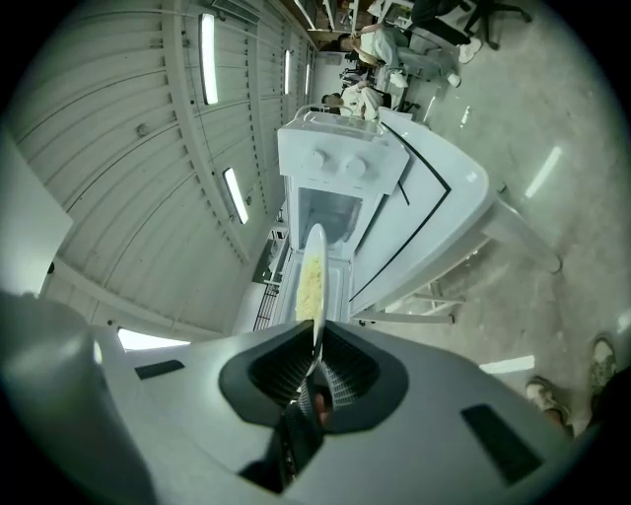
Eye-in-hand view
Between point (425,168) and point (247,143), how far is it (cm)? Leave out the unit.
371.0
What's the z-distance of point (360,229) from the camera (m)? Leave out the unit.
0.420
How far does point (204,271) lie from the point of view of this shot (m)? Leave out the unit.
2.313
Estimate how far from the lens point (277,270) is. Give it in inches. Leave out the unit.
134.1
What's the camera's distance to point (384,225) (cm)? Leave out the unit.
34.3
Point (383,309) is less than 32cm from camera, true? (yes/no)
no
